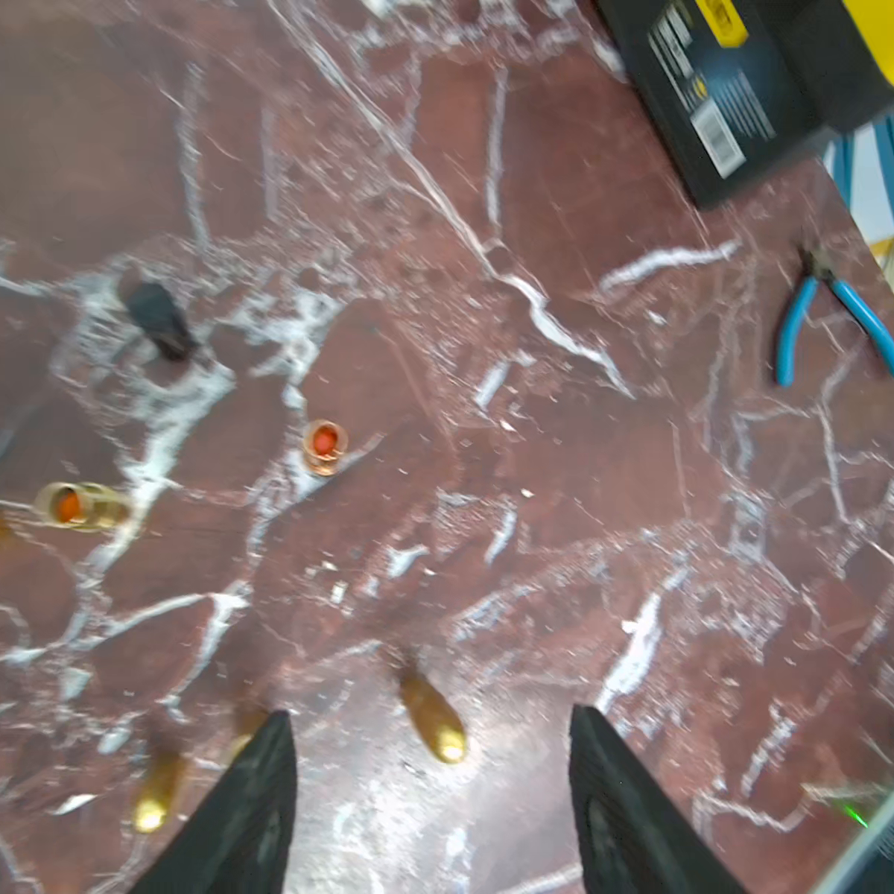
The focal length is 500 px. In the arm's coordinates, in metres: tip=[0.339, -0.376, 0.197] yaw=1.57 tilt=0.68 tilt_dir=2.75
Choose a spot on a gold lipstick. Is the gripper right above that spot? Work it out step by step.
Gold lipstick: pixel (71, 503)
Where the gripper would land: (333, 600)
Error right in the picture ≈ -0.109 m
Error up in the picture ≈ 0.045 m
Picture right, in the arm's axes = (cos(yaw), sin(yaw)) = (cos(1.57), sin(1.57)) = (0.001, 1.000)
Picture up, in the arm's axes = (-sin(yaw), cos(yaw)) = (-1.000, 0.001)
Move = error right × picture right + error up × picture up = -0.109 × (0.001, 1.000) + 0.045 × (-1.000, 0.001) = (-0.045, -0.109) m
Target = tip + move = (0.339, -0.376) + (-0.045, -0.109) = (0.294, -0.485) m
Distance to move = √((-0.045)² + (-0.109)²) = 0.118 m
Lined up (within 0.02 m)? 0.118 ≥ 0.02, so no
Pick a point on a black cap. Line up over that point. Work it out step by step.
Black cap: pixel (160, 318)
Where the gripper would land: (333, 600)
Error right in the picture ≈ -0.085 m
Error up in the picture ≈ 0.123 m
Picture right, in the arm's axes = (cos(yaw), sin(yaw)) = (cos(1.57), sin(1.57)) = (0.001, 1.000)
Picture up, in the arm's axes = (-sin(yaw), cos(yaw)) = (-1.000, 0.001)
Move = error right × picture right + error up × picture up = -0.085 × (0.001, 1.000) + 0.123 × (-1.000, 0.001) = (-0.123, -0.085) m
Target = tip + move = (0.339, -0.376) + (-0.123, -0.085) = (0.216, -0.461) m
Distance to move = √((-0.123)² + (-0.085)²) = 0.150 m
Lined up already (within 0.02 m)? 0.150 ≥ 0.02, so no
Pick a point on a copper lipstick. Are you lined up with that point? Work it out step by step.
Copper lipstick: pixel (325, 447)
Where the gripper would land: (333, 600)
Error right in the picture ≈ -0.012 m
Error up in the picture ≈ 0.068 m
Picture right, in the arm's axes = (cos(yaw), sin(yaw)) = (cos(1.57), sin(1.57)) = (0.001, 1.000)
Picture up, in the arm's axes = (-sin(yaw), cos(yaw)) = (-1.000, 0.001)
Move = error right × picture right + error up × picture up = -0.012 × (0.001, 1.000) + 0.068 × (-1.000, 0.001) = (-0.068, -0.012) m
Target = tip + move = (0.339, -0.376) + (-0.068, -0.012) = (0.271, -0.388) m
Distance to move = √((-0.068)² + (-0.012)²) = 0.069 m
Lined up (within 0.02 m)? 0.069 ≥ 0.02, so no
